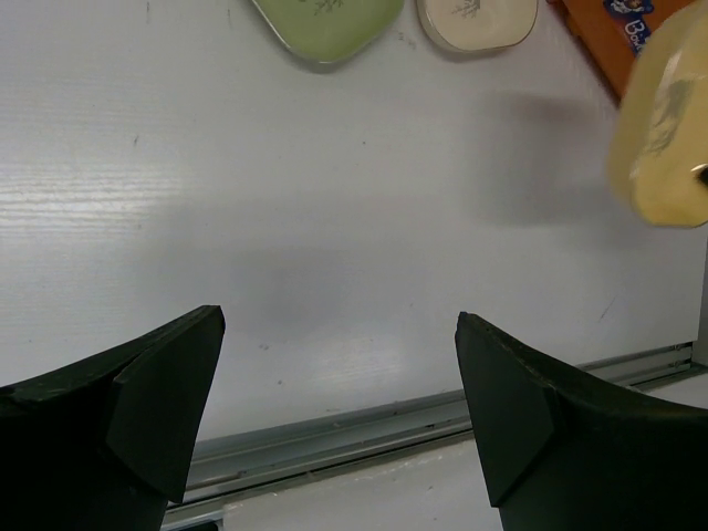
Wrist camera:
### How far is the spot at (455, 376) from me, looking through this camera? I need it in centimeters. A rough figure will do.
51 cm

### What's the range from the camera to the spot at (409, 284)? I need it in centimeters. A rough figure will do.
47 cm

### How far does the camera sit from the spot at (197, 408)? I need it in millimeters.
128 mm

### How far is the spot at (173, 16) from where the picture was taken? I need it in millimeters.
353 mm

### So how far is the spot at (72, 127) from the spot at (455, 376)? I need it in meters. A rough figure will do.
0.45 m

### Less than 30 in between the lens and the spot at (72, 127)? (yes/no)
Yes

